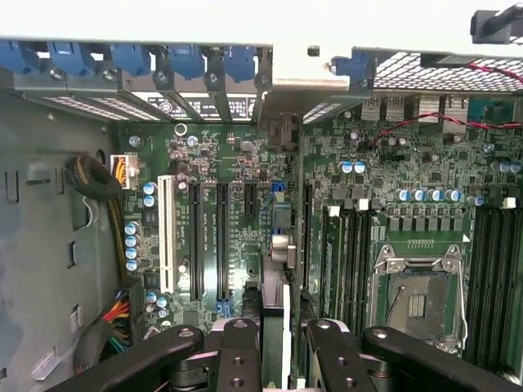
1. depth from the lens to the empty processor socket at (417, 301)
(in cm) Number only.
26.0
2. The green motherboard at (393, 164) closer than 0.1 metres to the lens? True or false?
false
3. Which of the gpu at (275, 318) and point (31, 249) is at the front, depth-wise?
gpu at (275, 318)
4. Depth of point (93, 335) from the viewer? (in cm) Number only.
19.0
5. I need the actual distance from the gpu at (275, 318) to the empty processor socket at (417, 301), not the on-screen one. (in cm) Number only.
18.5
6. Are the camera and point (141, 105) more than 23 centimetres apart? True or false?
false
